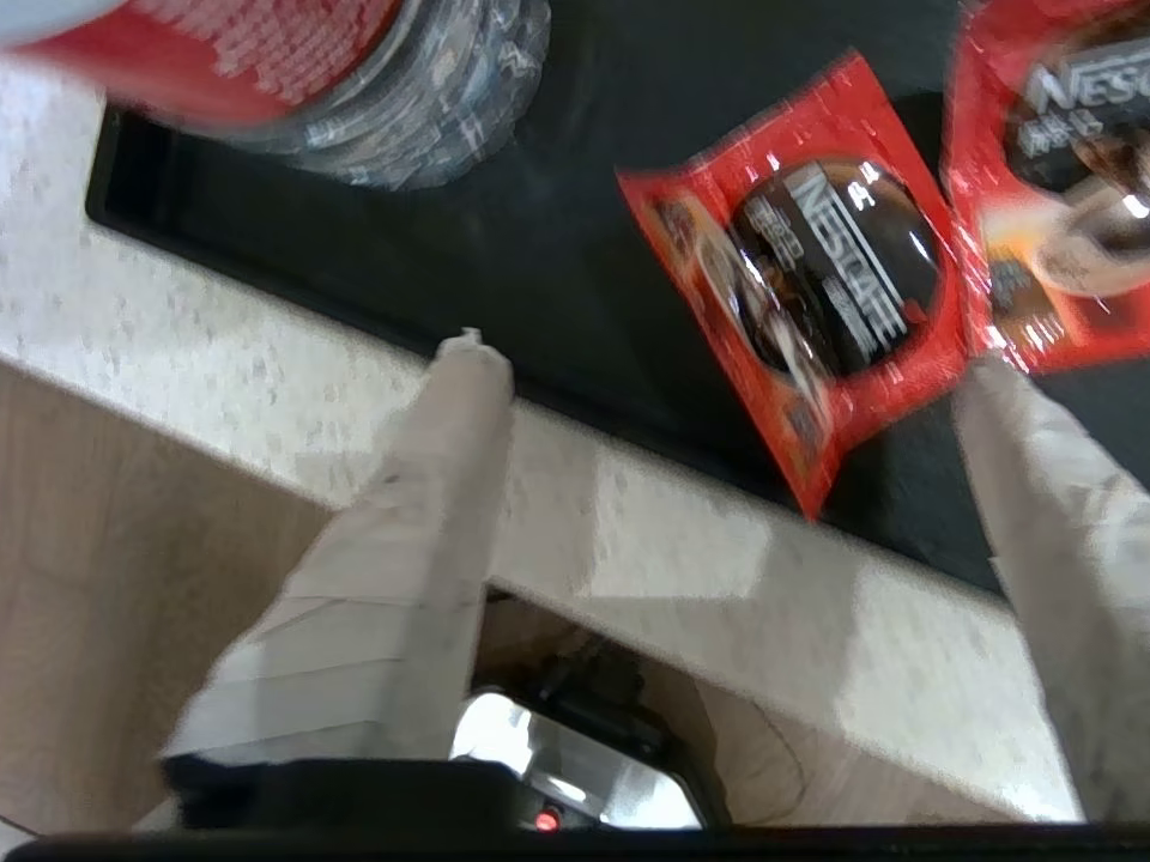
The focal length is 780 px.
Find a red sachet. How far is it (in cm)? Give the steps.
Location: (798, 219)
Endpoints: (744, 127), (905, 412)
Apparent size = √((905 - 744)² + (412 - 127)²) = 327 px
Actual size ≈ 6.0 cm
Depth = focal length · actual size / apparent size = 780 · 6.0 / 327 = 14.3 cm
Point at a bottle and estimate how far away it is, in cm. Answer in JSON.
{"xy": [367, 87], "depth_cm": 10.8}
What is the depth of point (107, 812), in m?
1.240
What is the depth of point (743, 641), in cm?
16.0
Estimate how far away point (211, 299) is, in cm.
16.7
